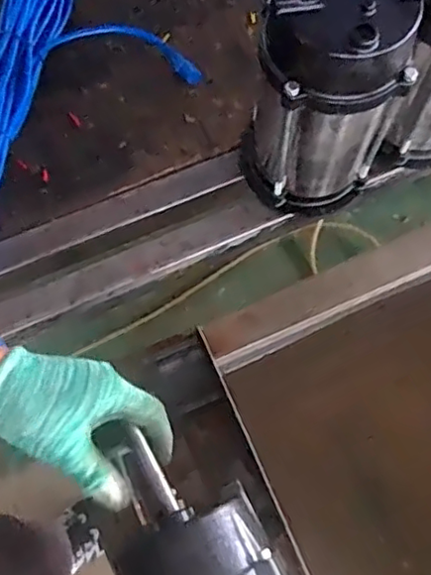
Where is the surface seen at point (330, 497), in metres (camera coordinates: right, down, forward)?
(0.151, 0.275, 0.850)

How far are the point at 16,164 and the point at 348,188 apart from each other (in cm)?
36.7

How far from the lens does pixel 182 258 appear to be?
650mm

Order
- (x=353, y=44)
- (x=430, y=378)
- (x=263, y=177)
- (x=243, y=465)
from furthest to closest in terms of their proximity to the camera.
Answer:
1. (x=430, y=378)
2. (x=263, y=177)
3. (x=243, y=465)
4. (x=353, y=44)

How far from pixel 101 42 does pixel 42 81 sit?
90mm

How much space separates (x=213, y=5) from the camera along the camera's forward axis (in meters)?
0.730

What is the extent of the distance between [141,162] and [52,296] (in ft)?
0.594

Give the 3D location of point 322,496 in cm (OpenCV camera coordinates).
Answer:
(14.1, 27.4, 85.2)

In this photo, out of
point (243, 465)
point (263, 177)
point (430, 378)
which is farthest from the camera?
point (430, 378)

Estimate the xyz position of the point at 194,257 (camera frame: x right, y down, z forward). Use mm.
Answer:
(-23, -34, 653)

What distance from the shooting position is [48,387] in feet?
1.488

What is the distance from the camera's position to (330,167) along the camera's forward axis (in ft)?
1.988

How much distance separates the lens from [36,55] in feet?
2.245

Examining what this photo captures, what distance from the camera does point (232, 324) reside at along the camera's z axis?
0.630 meters

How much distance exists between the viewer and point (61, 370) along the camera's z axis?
46.6 centimetres

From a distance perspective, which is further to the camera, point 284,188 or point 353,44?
point 284,188

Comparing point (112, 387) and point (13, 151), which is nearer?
point (112, 387)

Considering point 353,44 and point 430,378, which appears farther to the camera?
point 430,378

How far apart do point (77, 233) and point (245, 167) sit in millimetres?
195

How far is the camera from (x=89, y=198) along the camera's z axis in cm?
66.2

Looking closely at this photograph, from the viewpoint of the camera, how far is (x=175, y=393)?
59.4cm

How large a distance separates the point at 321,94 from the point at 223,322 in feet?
0.837

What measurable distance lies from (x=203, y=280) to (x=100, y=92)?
2.601 ft
